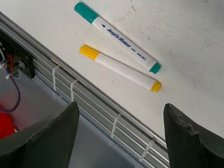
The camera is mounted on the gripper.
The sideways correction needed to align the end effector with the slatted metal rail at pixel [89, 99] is 2.6 in to the left.
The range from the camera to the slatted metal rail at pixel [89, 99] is 15.7 in.
